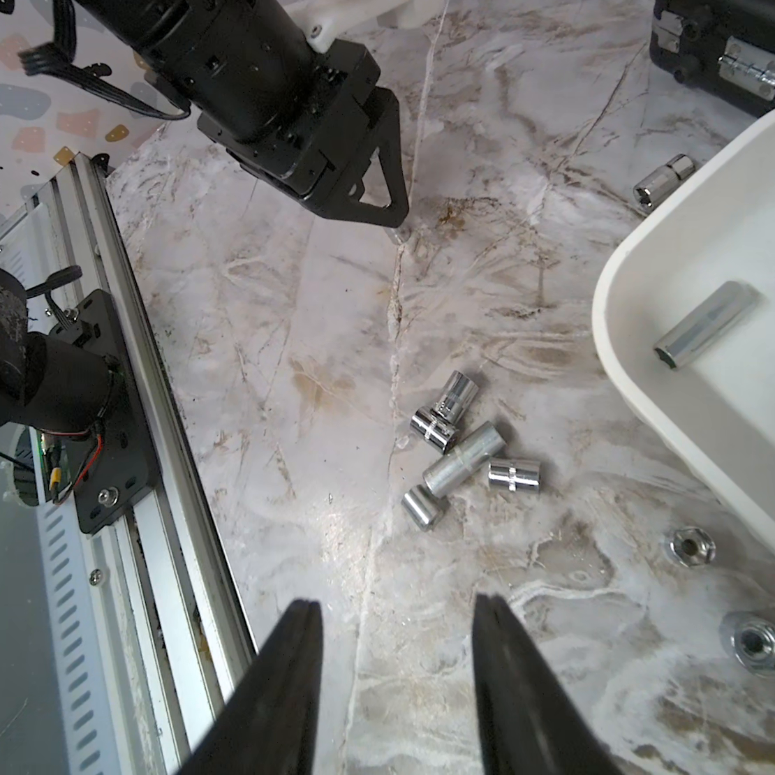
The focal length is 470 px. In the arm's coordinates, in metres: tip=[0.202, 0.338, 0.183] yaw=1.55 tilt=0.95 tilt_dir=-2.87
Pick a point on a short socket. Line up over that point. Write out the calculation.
Short socket: at (513, 473)
Spot straight below the gripper: (523, 600)
Offset right in the image ≈ 0.003 m
Offset up in the image ≈ 0.055 m
Image right, in the arm's axes = (cos(yaw), sin(yaw)) = (cos(1.55), sin(1.55)) = (0.021, 1.000)
Image up, in the arm's axes = (-sin(yaw), cos(yaw)) = (-1.000, 0.021)
Move = offset right × image right + offset up × image up = 0.003 × (0.021, 1.000) + 0.055 × (-1.000, 0.021) = (-0.055, 0.004) m
Target = tip + move = (0.202, 0.338) + (-0.055, 0.004) = (0.147, 0.342) m
Length of the move = √((-0.055)² + 0.004²) = 0.055 m
Lined up to begin with (within 0.02 m)? 0.055 ≥ 0.02, so no
